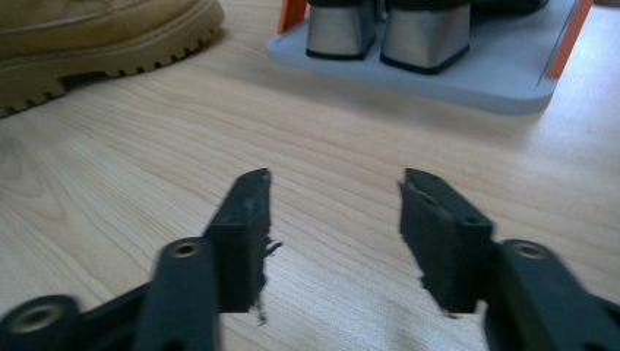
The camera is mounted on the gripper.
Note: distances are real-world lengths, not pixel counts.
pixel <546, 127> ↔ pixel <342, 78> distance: 14.6 cm.
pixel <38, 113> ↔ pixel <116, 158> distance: 14.6 cm.
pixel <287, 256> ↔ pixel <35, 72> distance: 32.0 cm.
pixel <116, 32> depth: 30.2 cm.
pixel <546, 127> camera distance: 19.0 cm.
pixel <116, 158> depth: 23.5 cm.
